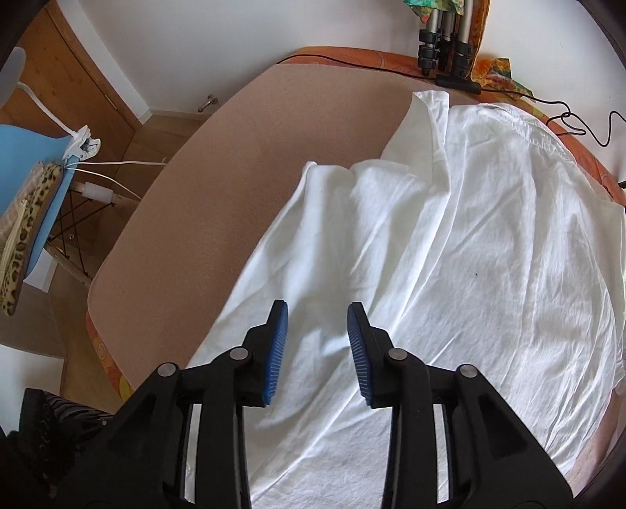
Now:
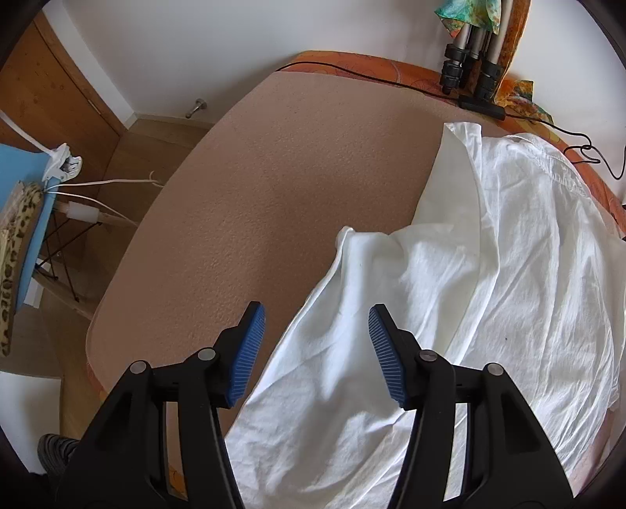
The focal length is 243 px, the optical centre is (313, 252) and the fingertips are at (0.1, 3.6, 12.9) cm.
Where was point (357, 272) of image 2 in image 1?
[318, 196]
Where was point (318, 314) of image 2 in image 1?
[283, 233]
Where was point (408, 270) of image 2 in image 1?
[357, 186]
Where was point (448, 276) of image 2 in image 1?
[397, 195]
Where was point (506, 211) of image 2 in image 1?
[473, 162]
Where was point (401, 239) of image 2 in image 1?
[356, 169]
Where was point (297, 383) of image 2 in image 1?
[263, 301]
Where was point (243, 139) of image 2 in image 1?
[241, 116]
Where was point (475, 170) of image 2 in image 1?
[435, 122]
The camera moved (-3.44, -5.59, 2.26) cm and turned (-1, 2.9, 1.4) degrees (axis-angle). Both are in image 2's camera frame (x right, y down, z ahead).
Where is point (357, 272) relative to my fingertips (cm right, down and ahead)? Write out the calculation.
Same point in image 1: (318, 196)
Lens distortion: small
Corrected for the turn = (318, 196) rotated by (1, -2.9, -1.4) degrees = (304, 192)
Shift in y = 192 - 272 = -80 px
Pixels from centre = 192 - 252 = -60 px
Depth = (focal length * move down - pixels from centre * move ahead) / shift = (243 * (-5.59) - (-60) * 2.26) / (-80) = (-1358.37 - (-135.6)) / (-80) = -1222.77 / (-80) = 15.3 cm
Right of the camera = (x - centre x) * depth / focal length = (357 - 313) * 15.3 / 243 = 2.8 cm
Down from the camera = (y - centre y) * depth / focal length = (272 - 252) * 15.3 / 243 = 1.3 cm
From the fingertips = (right, down, depth) - fingertips = (2.8, 1.3, 15.3) - (0.1, 3.6, 12.9) = (2.7, -2.3, 2.4) cm
Would closing now pinch that exact spot? no
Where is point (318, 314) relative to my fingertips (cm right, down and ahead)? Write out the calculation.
Same point in image 1: (283, 233)
Lens distortion: small
Corrected for the turn = (283, 233) rotated by (1, -2.9, -1.4) degrees = (270, 229)
Shift in y = 229 - 314 = -85 px
Pixels from centre = 229 - 252 = -23 px
Depth = (focal length * move down - pixels from centre * move ahead) / shift = (243 * (-5.59) - (-23) * 2.26) / (-85) = (-1358.37 - (-51.98)) / (-85) = -1306.39 / (-85) = 15.4 cm
Right of the camera = (x - centre x) * depth / focal length = (318 - 313) * 15.4 / 243 = 0.3 cm
Down from the camera = (y - centre y) * depth / focal length = (314 - 252) * 15.4 / 243 = 3.9 cm
From the fingertips = (right, down, depth) - fingertips = (0.3, 3.9, 15.4) - (0.1, 3.6, 12.9) = (0.2, 0.3, 2.5) cm
Would closing now pinch that exact spot? no
